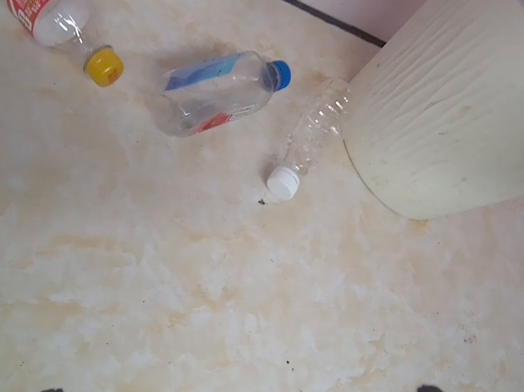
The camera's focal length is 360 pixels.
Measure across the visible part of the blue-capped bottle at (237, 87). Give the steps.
Actual size ≈ 15.2 cm
Edge pixels: (158, 108), (290, 74)
Apparent size = √((290 - 158)² + (108 - 74)²) = 136 px
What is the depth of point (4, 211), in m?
0.284
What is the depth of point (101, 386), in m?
0.278
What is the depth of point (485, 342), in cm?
48.3
